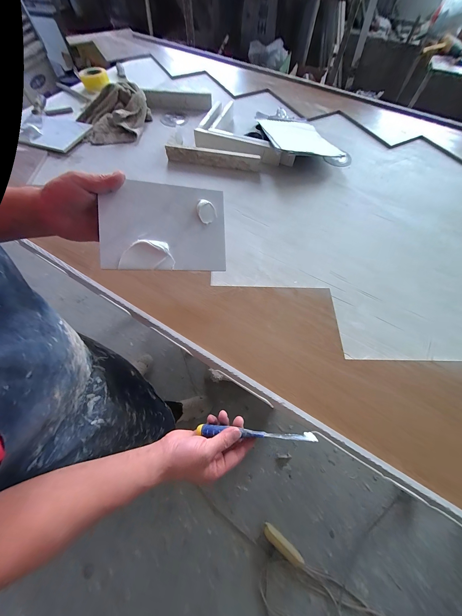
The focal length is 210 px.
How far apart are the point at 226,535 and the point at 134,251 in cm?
134.1

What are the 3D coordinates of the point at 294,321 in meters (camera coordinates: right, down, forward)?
(0.138, 0.030, 0.464)

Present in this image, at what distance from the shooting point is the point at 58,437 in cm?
37.2

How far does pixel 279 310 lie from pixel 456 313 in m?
0.406

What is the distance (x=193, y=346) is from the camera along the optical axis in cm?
42.8

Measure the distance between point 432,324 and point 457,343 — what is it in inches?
2.14

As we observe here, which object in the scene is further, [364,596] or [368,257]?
[364,596]

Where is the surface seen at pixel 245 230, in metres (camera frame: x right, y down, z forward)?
(0.041, -0.219, 0.599)

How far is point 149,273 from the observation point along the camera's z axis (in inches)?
19.47

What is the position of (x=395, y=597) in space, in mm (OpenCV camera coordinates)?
(697, 1227, 900)

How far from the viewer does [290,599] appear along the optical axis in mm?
901

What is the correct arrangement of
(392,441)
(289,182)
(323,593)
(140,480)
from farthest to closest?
(323,593)
(289,182)
(392,441)
(140,480)

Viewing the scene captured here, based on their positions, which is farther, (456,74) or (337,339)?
(456,74)

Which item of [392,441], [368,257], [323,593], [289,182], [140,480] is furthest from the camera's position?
[323,593]

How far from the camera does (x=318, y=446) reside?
1094mm

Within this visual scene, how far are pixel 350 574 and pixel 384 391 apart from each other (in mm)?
1164

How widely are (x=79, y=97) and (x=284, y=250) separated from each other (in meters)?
1.110

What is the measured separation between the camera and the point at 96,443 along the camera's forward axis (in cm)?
44.8

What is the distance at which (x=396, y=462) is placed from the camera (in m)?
0.353

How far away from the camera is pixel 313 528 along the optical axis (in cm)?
98.8

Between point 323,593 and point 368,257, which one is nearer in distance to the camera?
point 368,257

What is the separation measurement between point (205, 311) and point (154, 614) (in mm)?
1524

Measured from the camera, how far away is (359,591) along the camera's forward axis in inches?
35.95
